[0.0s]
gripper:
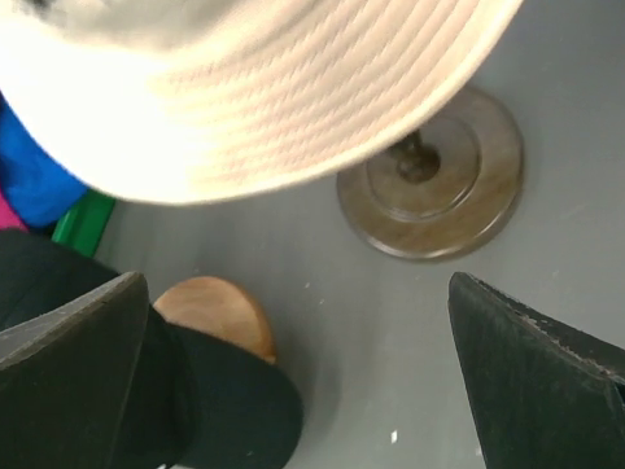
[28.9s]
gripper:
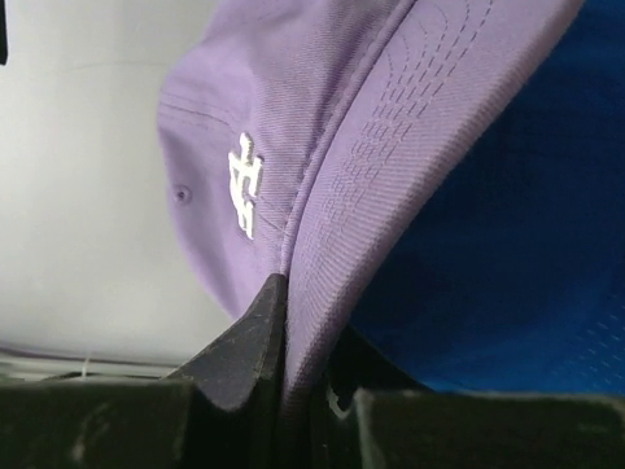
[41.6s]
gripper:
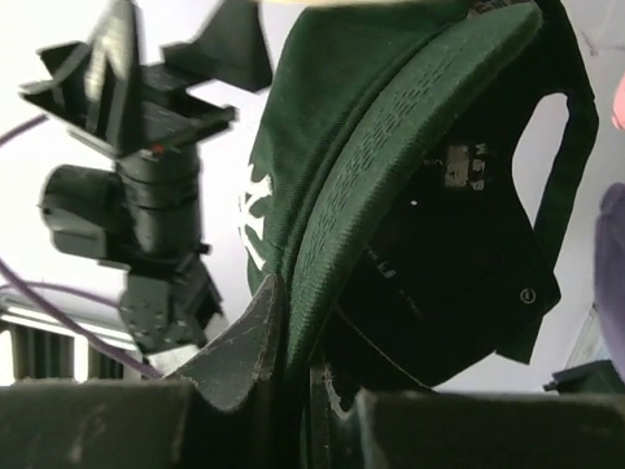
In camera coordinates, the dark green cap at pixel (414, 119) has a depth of 10.1 centimetres.
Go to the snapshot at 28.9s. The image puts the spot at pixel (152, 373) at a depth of 76.2 centimetres.
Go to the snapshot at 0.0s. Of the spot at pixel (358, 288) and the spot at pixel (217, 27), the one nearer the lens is the spot at pixel (217, 27).
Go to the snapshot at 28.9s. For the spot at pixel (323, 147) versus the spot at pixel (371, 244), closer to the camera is the spot at pixel (371, 244).
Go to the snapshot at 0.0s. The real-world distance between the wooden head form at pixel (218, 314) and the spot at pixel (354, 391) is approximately 14.2 centimetres.
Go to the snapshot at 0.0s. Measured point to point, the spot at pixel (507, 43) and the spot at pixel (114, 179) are 36.4 centimetres apart.
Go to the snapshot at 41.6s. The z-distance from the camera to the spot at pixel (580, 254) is 70.0 centimetres.
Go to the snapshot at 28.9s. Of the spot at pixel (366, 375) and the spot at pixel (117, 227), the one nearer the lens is the spot at pixel (366, 375).
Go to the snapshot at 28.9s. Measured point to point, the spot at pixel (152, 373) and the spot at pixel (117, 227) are 23.4 centimetres apart.
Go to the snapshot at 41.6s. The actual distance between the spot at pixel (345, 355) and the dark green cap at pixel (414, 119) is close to 4.8 centimetres.
